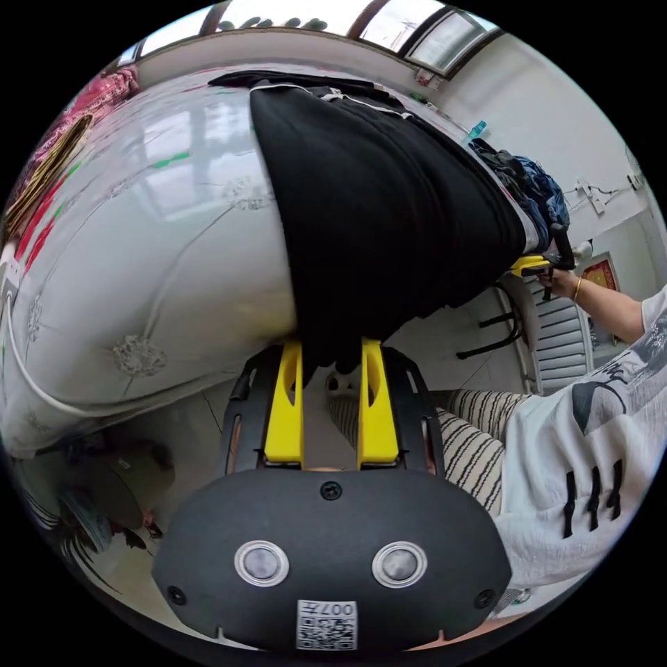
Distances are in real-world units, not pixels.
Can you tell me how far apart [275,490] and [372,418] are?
0.045 meters

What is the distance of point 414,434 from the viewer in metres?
0.068

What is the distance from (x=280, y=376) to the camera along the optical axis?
0.090 meters

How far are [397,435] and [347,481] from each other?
3.0 centimetres

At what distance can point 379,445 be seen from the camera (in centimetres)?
6.5

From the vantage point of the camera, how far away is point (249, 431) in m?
0.067

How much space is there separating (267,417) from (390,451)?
50mm

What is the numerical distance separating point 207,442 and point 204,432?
52 millimetres

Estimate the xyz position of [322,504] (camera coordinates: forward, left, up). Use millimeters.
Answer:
(42, 4, -45)

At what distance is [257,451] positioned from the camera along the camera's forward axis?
0.061 metres

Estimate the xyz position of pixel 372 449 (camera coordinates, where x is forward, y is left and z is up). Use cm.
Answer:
(6.4, -1.3, -4.0)

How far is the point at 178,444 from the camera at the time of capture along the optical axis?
0.663 metres

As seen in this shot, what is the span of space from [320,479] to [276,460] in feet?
0.068

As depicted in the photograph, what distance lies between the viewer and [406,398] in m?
0.083

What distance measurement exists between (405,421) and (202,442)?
101.2cm

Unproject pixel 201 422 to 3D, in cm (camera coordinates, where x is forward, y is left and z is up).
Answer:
(72.1, 62.0, -37.7)

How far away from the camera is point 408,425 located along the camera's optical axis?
72mm

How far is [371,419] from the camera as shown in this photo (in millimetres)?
74
